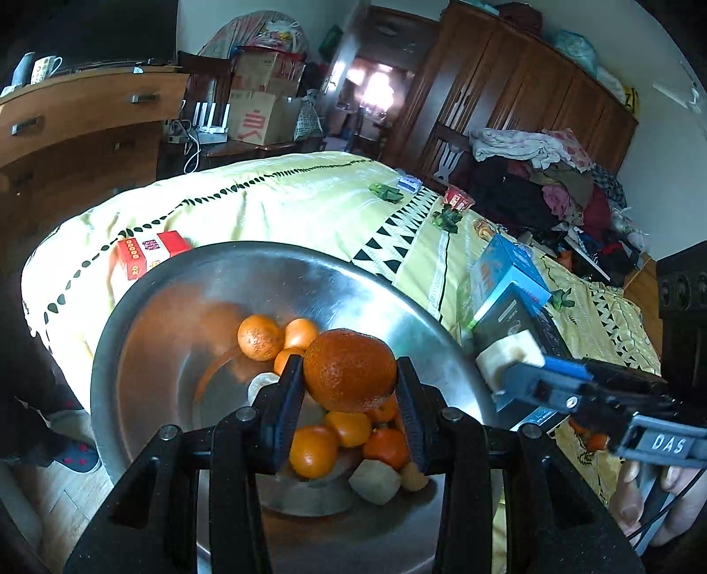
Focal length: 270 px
### Does point (330, 81) sit beyond the 100 inches mark from the camera?
a) No
b) Yes
a

### Does the round metal basin at (146, 335) sit beyond the 2.8 inches mark from the camera?
a) Yes
b) No
a

### Does point (442, 261) sit beyond the 10 inches mark from the camera?
a) Yes
b) No
a

### Does the large dark orange at (348, 371) sit beyond the 7.9 inches mark from the camera?
a) No
b) Yes
a

### Does the blue-and-black box at (507, 291) sit beyond the 20 inches mark from the camera?
a) No
b) Yes
a

### Does the red box at (150, 254) sit beyond the 5 inches mark from the camera?
a) Yes
b) No
a

### Point (202, 317) or the bedspread at (287, 198), farther from camera?
a) point (202, 317)
b) the bedspread at (287, 198)
b

